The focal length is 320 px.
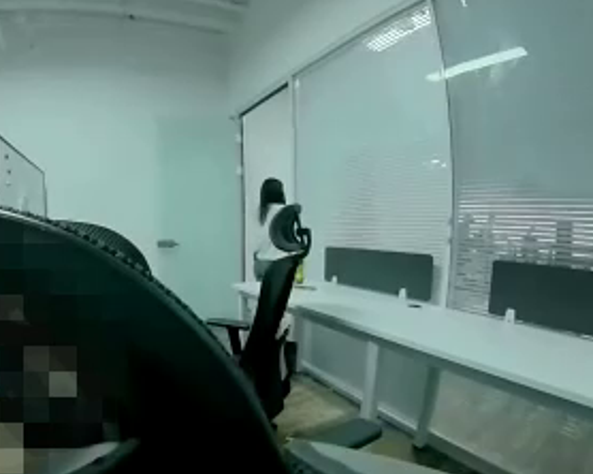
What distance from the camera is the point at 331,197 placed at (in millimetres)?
2304

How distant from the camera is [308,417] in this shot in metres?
1.84

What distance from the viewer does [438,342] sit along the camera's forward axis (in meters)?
1.08

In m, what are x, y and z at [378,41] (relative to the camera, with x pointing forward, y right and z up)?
(1.926, 0.545, 1.200)

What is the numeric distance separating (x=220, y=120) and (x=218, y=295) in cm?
191.2

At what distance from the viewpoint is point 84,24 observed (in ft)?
8.50

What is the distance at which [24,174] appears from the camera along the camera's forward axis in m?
1.75

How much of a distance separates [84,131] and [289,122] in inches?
76.16

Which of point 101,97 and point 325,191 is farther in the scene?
point 101,97

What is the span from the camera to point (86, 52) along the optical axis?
2616mm

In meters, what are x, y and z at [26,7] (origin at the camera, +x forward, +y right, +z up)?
(2.096, -2.369, 2.347)

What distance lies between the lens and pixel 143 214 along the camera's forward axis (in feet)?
9.63

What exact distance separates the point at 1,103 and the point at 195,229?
2327 millimetres

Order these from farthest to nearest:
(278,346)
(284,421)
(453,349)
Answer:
(284,421)
(278,346)
(453,349)

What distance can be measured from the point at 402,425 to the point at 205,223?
2.54 metres

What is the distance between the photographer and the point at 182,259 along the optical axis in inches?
123.49

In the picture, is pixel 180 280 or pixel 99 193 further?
pixel 180 280

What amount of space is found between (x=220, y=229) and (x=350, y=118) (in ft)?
5.94

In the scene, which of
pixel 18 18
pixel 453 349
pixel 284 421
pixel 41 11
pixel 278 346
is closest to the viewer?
pixel 453 349

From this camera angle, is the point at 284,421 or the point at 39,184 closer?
the point at 284,421

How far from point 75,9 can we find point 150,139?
1.56 meters

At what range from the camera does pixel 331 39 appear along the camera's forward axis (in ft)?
7.36

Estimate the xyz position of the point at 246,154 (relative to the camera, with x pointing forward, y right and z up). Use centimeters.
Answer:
(329.2, -49.3, 85.4)
